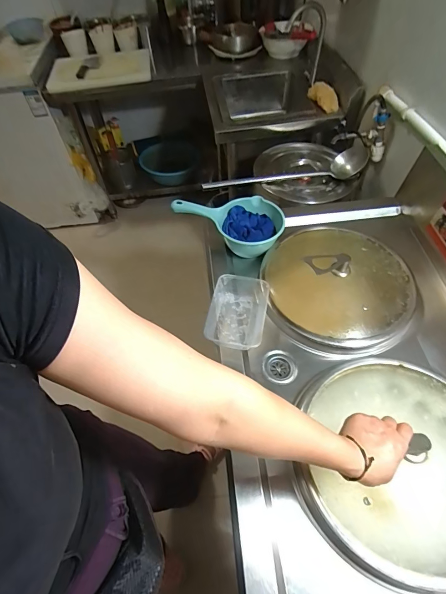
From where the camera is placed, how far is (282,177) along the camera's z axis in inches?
40.90

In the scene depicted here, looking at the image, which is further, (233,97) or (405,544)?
(233,97)

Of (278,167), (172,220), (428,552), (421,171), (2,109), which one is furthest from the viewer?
(172,220)

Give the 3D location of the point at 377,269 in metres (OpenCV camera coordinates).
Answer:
(0.326, -0.056, 0.712)

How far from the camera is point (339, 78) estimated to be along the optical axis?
3.725ft

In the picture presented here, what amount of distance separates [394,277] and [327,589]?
1.837 ft

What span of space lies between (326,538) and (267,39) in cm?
164.5

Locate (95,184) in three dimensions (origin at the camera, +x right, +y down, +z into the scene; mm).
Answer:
(-672, -590, 1733)

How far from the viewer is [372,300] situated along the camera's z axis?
67.7 cm

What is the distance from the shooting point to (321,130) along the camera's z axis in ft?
3.851

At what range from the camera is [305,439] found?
33.9 centimetres

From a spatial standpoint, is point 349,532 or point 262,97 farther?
point 262,97

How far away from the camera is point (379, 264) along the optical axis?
72.5 centimetres

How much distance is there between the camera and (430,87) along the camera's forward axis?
34.43 inches

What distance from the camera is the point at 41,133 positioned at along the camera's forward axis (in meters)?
1.449

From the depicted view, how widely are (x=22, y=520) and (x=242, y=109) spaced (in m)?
1.543

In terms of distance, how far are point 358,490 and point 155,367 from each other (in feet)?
1.366

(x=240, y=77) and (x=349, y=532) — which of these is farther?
(x=240, y=77)

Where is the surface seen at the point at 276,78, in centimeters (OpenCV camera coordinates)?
(21.5, -87.7, 135.0)

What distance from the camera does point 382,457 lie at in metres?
0.410

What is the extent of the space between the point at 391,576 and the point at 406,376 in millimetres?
302

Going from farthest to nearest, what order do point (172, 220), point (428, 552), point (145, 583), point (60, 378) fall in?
point (172, 220) > point (428, 552) > point (145, 583) > point (60, 378)

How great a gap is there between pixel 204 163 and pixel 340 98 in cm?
73.7
